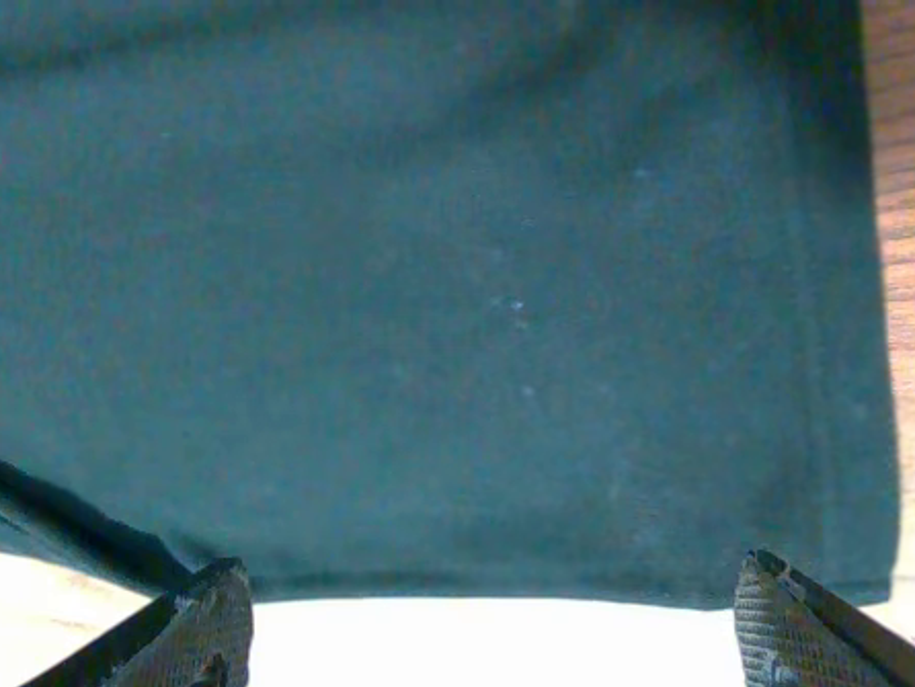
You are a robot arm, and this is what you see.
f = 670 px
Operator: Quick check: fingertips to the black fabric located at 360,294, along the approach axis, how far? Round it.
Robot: 11 cm
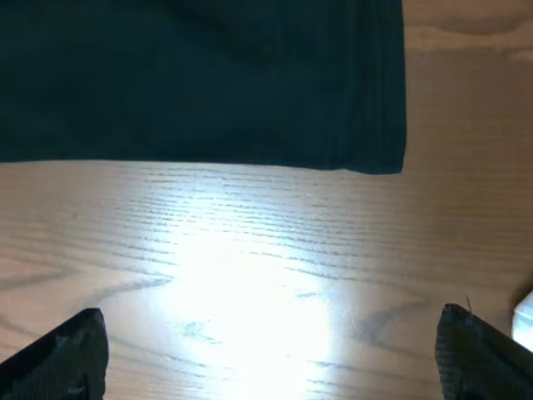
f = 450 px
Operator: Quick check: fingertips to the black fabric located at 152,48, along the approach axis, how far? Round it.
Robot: 24 cm
